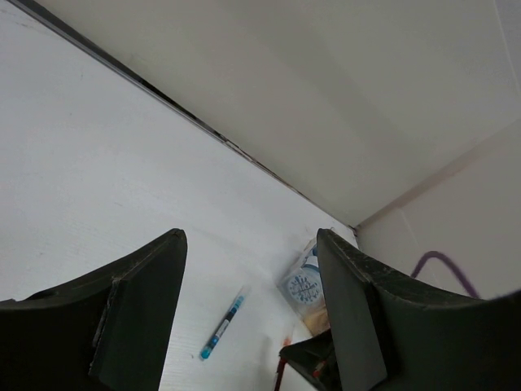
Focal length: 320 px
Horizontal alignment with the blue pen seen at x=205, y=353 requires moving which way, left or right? left
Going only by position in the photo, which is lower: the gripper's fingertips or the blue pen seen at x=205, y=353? the blue pen seen at x=205, y=353
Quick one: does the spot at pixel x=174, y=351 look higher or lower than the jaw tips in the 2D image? lower
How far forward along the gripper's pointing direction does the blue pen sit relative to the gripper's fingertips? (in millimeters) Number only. 13
